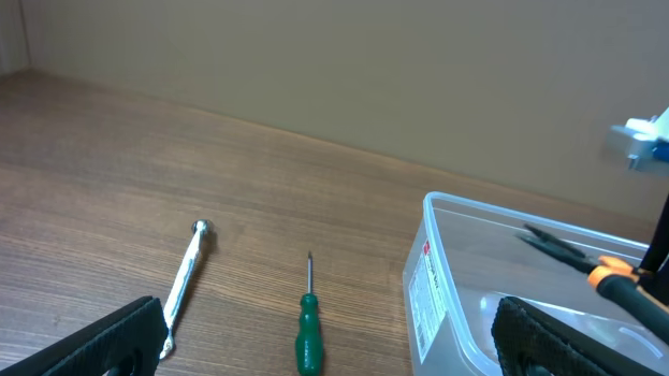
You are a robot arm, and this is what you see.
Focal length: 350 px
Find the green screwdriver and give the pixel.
<308, 331>
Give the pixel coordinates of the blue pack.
I can't answer that: there isn't a blue pack in the photo.
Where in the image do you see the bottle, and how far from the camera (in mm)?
This image doesn't seem to have a bottle in it.
